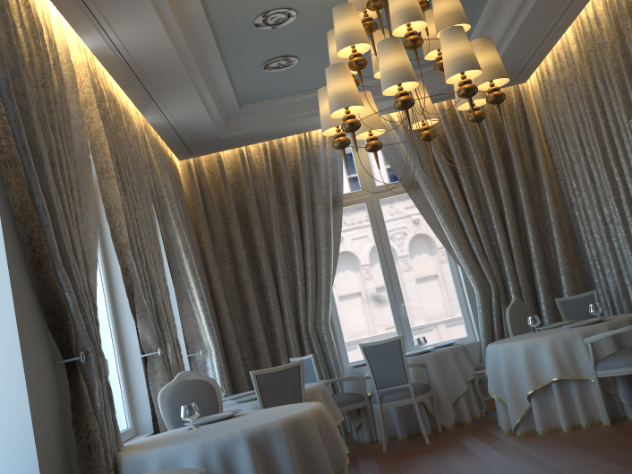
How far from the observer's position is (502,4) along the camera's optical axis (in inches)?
333

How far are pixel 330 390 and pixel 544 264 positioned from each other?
338cm

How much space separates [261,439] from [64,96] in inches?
119

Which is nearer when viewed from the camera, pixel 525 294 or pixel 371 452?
pixel 371 452

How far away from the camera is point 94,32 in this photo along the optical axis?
21.0ft

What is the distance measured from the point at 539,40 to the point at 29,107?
256 inches

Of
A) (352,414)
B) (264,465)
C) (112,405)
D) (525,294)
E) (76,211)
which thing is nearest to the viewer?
(264,465)

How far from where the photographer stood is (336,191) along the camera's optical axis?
36.3ft

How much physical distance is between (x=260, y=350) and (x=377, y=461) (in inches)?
123

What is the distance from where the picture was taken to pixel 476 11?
8.65 meters

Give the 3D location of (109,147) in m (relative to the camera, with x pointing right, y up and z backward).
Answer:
(-1.84, 0.80, -7.00)

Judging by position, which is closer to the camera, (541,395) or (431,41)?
(431,41)

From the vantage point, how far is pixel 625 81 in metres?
8.42

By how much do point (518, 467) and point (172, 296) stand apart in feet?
16.1

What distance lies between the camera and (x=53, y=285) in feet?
15.5

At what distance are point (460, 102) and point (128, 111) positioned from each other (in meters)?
3.88

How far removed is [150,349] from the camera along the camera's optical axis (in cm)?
720

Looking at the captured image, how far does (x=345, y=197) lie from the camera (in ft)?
37.2

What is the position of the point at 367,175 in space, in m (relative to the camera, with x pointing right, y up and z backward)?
(0.74, 0.89, -11.39)

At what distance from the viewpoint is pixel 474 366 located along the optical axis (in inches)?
376

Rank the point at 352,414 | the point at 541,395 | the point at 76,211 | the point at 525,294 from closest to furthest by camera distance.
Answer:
the point at 76,211, the point at 541,395, the point at 352,414, the point at 525,294

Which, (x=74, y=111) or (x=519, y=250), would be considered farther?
(x=519, y=250)

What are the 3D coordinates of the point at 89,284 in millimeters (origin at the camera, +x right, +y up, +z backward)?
(-1502, -315, -5241)
